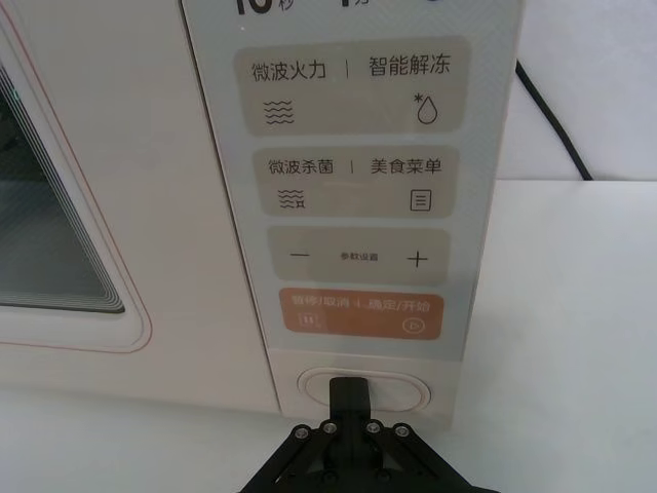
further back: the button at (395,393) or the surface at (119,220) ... The button at (395,393).
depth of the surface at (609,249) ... 0.312 metres.
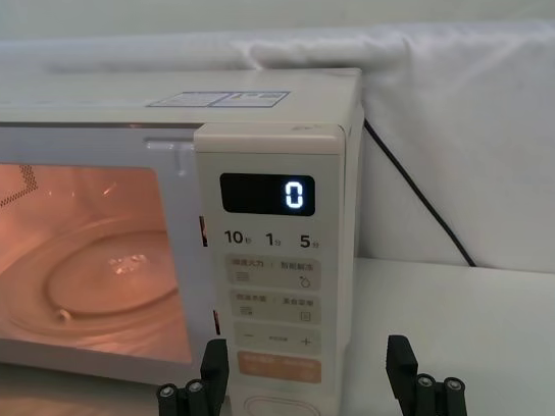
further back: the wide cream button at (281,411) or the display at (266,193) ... The wide cream button.
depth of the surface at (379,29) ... 0.438 metres.
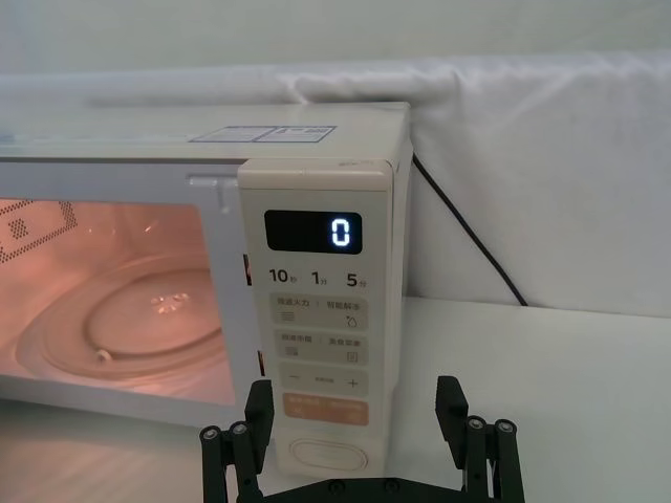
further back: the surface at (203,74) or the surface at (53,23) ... The surface at (53,23).
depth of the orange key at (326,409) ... 0.278 metres.
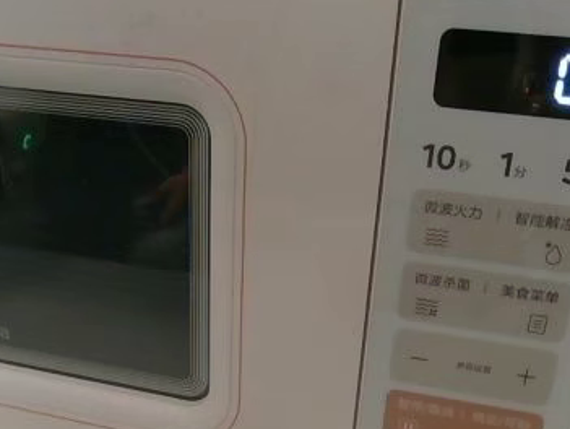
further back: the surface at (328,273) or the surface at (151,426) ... The surface at (151,426).
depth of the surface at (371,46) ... 0.209 metres.
